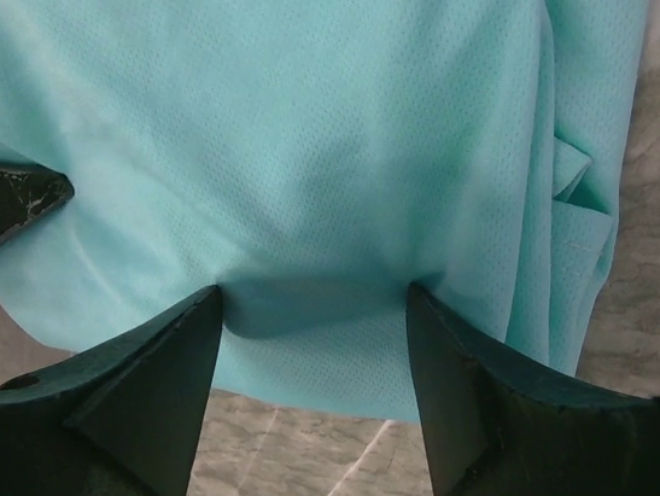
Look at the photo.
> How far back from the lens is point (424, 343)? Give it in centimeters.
12.2 cm.
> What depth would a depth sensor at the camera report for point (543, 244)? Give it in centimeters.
11.9 cm.
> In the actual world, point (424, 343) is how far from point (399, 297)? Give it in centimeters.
2.0 cm.
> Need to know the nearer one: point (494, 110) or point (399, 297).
Point (494, 110).
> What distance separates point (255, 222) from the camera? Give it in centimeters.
13.4 cm.
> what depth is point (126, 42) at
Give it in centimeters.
13.2 cm.
